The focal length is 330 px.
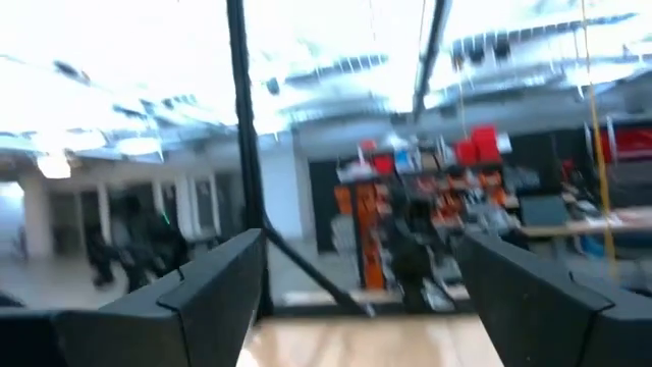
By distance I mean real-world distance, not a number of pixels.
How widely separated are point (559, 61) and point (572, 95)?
1.254ft

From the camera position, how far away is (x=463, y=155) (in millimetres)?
2005

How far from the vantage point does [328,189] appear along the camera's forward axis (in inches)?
152.74

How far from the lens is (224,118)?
3853mm

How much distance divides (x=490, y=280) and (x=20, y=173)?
4739 mm

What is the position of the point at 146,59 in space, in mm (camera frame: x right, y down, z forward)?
(-1815, -1258, 3266)

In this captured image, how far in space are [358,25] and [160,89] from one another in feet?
7.29

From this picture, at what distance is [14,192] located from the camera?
3.43 metres

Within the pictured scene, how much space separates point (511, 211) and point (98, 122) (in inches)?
162.91

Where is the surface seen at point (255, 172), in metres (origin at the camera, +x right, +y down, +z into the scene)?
(-0.176, -0.031, 0.800)

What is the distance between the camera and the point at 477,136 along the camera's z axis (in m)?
1.97

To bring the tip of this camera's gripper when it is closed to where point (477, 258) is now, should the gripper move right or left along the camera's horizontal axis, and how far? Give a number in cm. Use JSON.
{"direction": "right", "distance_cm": 3.2}

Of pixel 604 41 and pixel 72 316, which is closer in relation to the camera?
pixel 72 316

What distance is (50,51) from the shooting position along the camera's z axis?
3060mm

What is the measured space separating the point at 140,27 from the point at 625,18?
4454mm

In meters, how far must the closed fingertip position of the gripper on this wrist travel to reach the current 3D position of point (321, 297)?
0.77

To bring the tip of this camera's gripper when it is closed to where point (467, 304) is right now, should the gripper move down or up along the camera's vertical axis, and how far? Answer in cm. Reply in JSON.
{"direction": "down", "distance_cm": 23.8}

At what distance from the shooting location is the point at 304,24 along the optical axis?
3.11 metres

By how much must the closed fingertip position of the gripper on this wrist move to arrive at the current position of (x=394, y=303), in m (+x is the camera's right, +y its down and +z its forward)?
(0.141, 0.246, 0.632)

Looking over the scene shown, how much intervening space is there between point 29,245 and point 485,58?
5.16 m

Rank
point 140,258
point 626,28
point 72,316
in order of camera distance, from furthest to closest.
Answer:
point 626,28, point 140,258, point 72,316

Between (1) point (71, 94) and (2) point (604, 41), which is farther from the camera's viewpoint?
(1) point (71, 94)

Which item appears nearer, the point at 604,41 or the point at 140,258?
the point at 140,258

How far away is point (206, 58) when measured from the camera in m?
3.33

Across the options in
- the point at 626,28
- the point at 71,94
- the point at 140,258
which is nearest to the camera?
the point at 140,258

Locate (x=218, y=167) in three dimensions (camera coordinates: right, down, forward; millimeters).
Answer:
(-1280, -210, 3862)

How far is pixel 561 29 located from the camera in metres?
3.22
